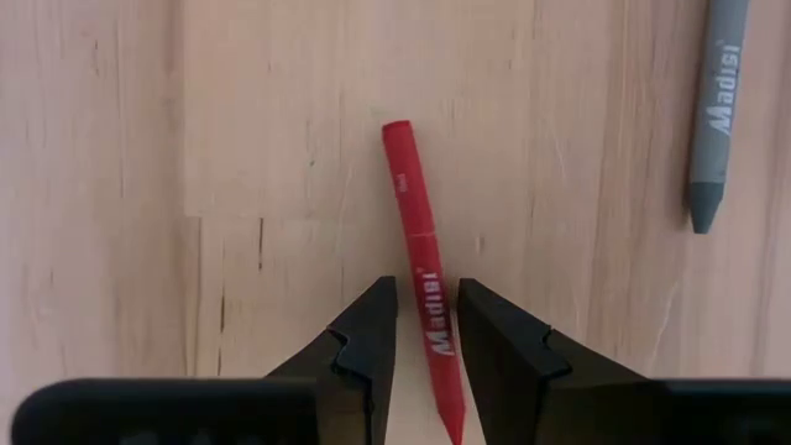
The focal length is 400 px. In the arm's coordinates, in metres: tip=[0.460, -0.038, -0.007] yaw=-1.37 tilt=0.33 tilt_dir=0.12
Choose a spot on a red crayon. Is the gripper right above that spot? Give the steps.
Red crayon: pixel (418, 258)
Spot straight below the gripper: (432, 293)
Error right in the image ≈ -0.006 m
Error up in the image ≈ 0.011 m
Image right, in the arm's axes = (cos(yaw), sin(yaw)) = (cos(-1.37), sin(-1.37)) = (0.199, -0.980)
Image up, in the arm's axes = (-sin(yaw), cos(yaw)) = (0.980, 0.199)
Move = error right × image right + error up × image up = -0.006 × (0.199, -0.980) + 0.011 × (0.980, 0.199) = (0.010, 0.008) m
New position = tip + move = (0.460, -0.038) + (0.010, 0.008) = (0.470, -0.030) m
Distance to move = √(0.010² + 0.008²) = 0.013 m
Lined up (within 0.02 m)? 0.013 < 0.02, so yes
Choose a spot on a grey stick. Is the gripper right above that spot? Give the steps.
Grey stick: pixel (716, 111)
Spot straight below the gripper: (432, 293)
Error right in the image ≈ 0.069 m
Error up in the image ≈ 0.048 m
Image right, in the arm's axes = (cos(yaw), sin(yaw)) = (cos(-1.37), sin(-1.37)) = (0.199, -0.980)
Image up, in the arm's axes = (-sin(yaw), cos(yaw)) = (0.980, 0.199)
Move = error right × image right + error up × image up = 0.069 × (0.199, -0.980) + 0.048 × (0.980, 0.199) = (0.061, -0.058) m
New position = tip + move = (0.460, -0.038) + (0.061, -0.058) = (0.521, -0.096) m
Distance to move = √(0.061² + (-0.058)²) = 0.084 m
Lined up (within 0.02 m)? 0.084 ≥ 0.02, so no
